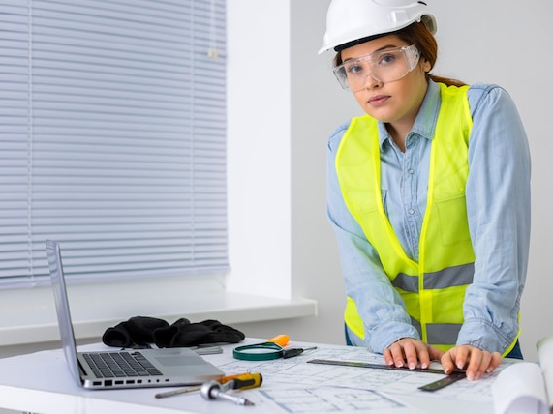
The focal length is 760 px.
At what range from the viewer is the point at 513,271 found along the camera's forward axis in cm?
165

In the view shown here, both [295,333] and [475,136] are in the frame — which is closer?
[475,136]

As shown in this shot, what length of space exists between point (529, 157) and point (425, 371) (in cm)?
62

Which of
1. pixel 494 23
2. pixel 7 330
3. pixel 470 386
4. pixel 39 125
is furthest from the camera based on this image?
pixel 494 23

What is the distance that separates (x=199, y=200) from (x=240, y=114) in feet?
1.32

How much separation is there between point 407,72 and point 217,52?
1.55m

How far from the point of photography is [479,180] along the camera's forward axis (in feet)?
5.66

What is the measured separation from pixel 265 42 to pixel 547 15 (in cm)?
171

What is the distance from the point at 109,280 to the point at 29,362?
1231 mm

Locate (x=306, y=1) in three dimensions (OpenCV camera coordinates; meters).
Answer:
(0.12, -0.82, 3.01)

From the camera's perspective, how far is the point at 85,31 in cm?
284

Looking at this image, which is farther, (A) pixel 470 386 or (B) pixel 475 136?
(B) pixel 475 136

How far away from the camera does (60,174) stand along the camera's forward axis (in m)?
2.76

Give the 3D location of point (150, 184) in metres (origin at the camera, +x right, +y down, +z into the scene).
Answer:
(-0.50, -0.09, 3.01)

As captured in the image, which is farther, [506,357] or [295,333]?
[295,333]

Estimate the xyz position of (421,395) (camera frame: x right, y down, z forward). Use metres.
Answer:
(0.24, 0.31, 1.26)

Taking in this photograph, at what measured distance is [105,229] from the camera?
2.87 m

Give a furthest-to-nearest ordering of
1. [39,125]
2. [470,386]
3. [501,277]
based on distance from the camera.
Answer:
[39,125] > [501,277] > [470,386]

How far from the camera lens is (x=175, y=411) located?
3.84 feet

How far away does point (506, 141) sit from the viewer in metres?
1.73

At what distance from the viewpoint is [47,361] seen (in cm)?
165

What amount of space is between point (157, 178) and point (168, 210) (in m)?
0.14

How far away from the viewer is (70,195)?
278cm
